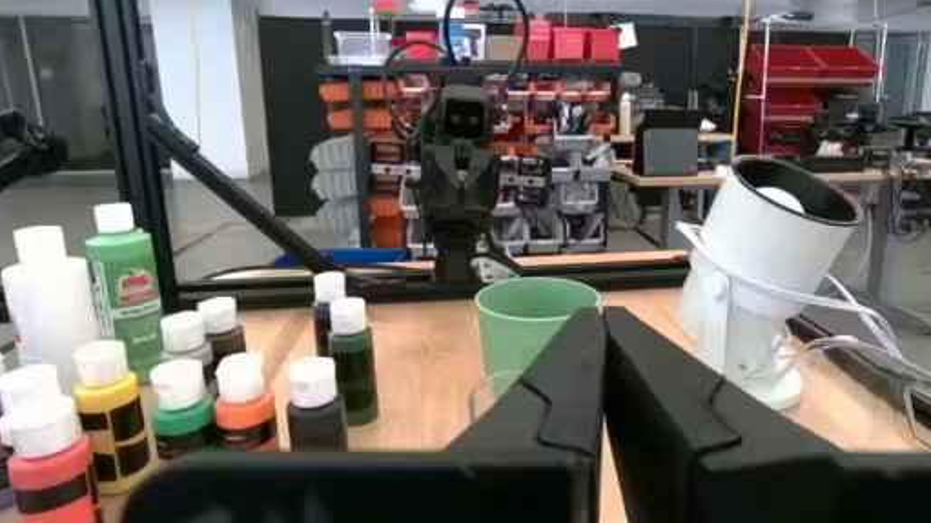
left/right + up/down from the gripper's centerline to the red bottle at <50, 465>
a) right: 26 centimeters / up: 17 centimeters
b) left: 26 centimeters / up: 17 centimeters
c) right: 26 centimeters / down: 17 centimeters
d) left: 26 centimeters / down: 17 centimeters
d
What's the z-distance of the red bottle at <50, 465> from the camera?
a) 30 centimeters
b) 54 centimeters
c) 17 centimeters
a
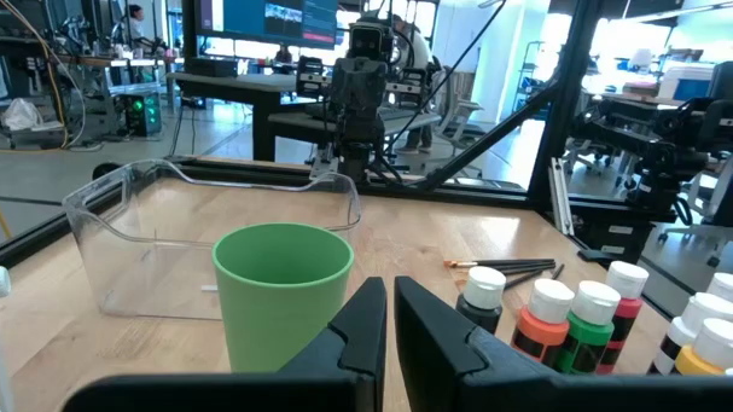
What's the z-distance of the green cup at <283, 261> from the camera?
a) 28 centimeters
b) 50 centimeters
a
